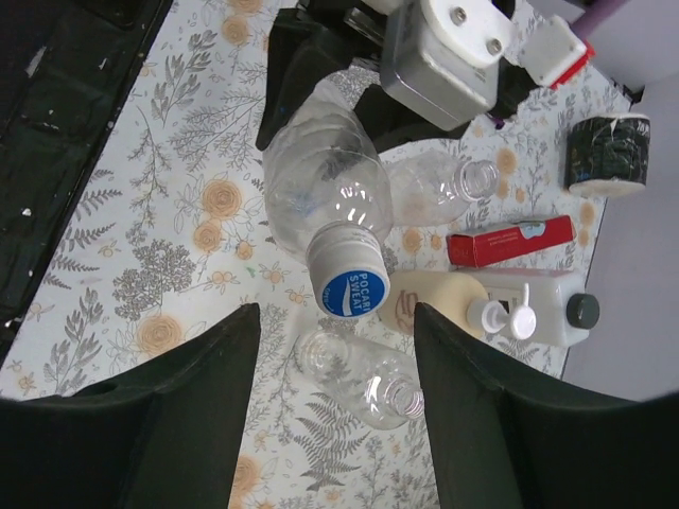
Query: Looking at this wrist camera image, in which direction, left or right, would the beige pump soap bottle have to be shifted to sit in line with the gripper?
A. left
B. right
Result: A. left
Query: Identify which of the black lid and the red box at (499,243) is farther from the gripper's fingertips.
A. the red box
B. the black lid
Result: A. the red box
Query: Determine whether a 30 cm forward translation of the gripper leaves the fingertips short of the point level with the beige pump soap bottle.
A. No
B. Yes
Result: A. No
